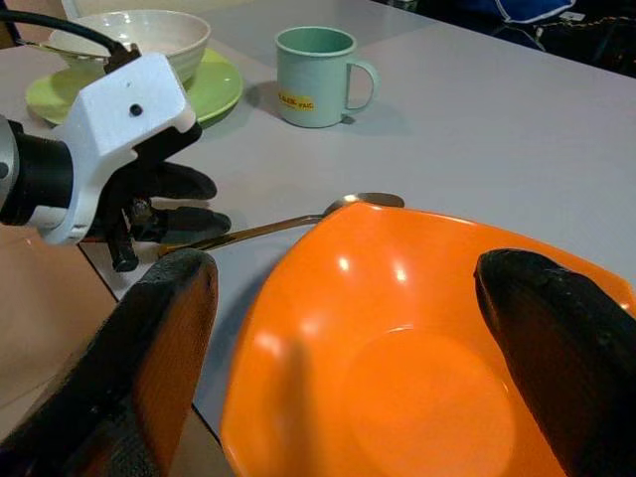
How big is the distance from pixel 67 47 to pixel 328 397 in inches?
17.01

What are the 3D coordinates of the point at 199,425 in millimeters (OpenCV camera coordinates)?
(-54, 90, 188)

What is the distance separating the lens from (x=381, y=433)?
19.3 centimetres

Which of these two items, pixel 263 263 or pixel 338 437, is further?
pixel 263 263

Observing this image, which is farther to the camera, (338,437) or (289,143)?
(289,143)

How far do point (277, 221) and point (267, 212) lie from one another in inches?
0.53

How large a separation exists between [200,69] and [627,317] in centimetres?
49.2

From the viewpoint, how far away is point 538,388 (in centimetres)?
7.8

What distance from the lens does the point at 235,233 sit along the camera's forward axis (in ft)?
0.94

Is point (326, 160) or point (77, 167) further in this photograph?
point (326, 160)

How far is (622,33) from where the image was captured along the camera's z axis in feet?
2.54

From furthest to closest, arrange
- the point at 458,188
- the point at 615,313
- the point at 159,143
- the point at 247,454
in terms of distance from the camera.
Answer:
the point at 458,188 > the point at 159,143 > the point at 247,454 > the point at 615,313

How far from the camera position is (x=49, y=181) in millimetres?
181

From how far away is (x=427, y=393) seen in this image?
8.13 inches

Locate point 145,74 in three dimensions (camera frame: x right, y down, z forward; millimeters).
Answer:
(-74, -69, 176)

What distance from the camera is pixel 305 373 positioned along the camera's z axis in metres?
0.19

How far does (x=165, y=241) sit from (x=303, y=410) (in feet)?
0.45

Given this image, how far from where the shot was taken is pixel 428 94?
0.47 meters

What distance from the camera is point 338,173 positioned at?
1.146 ft

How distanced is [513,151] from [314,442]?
0.33 meters

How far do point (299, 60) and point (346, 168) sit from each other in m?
0.11

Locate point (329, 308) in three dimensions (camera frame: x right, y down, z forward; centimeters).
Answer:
(0.7, 4.0, 21.3)

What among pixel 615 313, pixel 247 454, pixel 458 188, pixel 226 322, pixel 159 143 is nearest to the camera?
pixel 615 313
